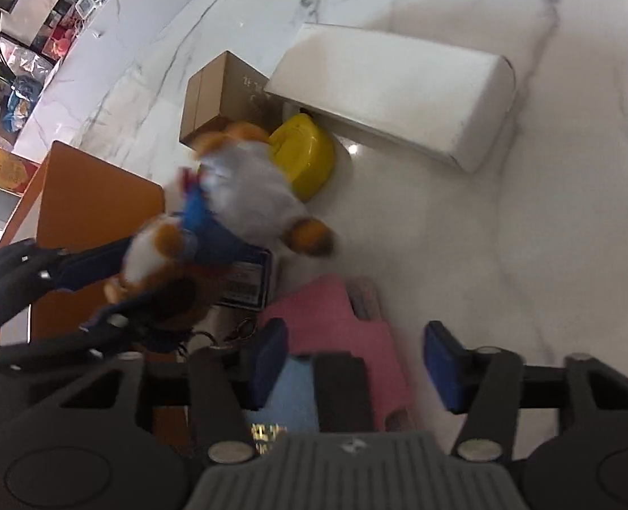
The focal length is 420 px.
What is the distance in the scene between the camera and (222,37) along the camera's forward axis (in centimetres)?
38.6

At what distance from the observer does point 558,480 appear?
0.047 meters

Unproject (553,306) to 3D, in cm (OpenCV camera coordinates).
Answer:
(10.0, 2.3, 15.7)

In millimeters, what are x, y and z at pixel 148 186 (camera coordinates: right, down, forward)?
(-148, -58, 354)

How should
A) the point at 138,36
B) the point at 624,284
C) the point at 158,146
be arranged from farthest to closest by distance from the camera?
the point at 138,36
the point at 158,146
the point at 624,284

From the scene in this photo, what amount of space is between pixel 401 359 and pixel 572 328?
0.081 m

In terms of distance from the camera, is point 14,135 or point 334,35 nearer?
point 334,35

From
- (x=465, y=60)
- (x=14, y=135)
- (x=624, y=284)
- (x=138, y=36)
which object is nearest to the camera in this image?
(x=624, y=284)

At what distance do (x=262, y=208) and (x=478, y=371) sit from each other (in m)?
0.110

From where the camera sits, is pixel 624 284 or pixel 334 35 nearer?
pixel 624 284

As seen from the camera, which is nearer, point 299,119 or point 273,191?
point 273,191

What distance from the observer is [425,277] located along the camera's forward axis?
0.198m

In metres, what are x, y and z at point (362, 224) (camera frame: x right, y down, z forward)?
(0.026, -0.017, 0.227)

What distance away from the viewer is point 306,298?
205 millimetres

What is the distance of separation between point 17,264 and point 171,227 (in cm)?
10.2

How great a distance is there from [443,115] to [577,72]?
0.078 metres

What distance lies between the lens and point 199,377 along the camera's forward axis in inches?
3.28

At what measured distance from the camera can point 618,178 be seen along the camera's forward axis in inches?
5.81

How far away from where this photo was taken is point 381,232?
0.718 feet

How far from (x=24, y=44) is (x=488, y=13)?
93.32 inches

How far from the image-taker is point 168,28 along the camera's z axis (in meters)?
0.495

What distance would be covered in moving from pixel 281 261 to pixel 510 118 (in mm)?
154

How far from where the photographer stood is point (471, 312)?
18.0 cm
